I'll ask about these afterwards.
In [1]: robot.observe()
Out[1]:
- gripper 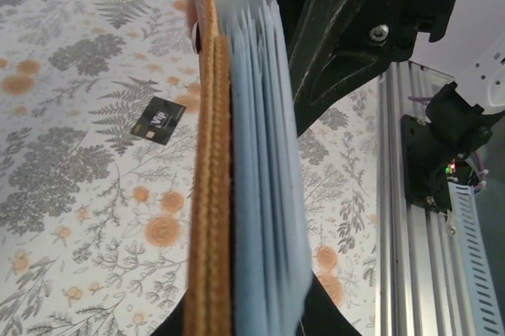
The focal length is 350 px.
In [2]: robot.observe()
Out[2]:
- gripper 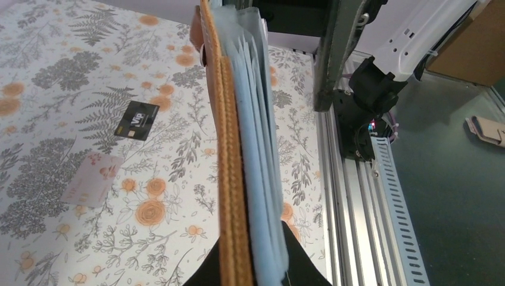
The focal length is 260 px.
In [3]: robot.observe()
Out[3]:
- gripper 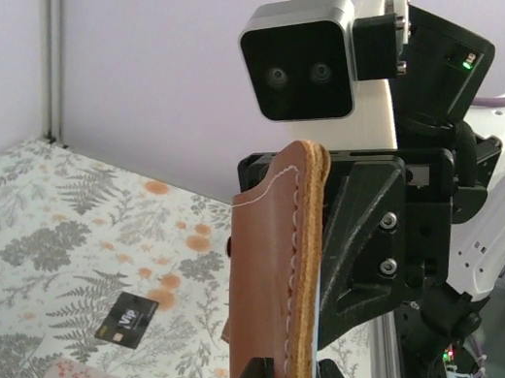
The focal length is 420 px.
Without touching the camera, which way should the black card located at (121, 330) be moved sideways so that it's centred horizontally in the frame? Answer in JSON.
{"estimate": "right"}

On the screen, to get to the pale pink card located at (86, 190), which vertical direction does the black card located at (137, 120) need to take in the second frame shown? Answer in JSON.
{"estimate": "down"}

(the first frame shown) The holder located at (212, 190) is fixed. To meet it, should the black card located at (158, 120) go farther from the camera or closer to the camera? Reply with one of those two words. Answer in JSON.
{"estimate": "closer"}

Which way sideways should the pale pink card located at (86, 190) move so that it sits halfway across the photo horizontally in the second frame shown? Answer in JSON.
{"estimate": "right"}

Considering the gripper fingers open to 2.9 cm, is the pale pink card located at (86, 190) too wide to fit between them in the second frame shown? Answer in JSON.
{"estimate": true}

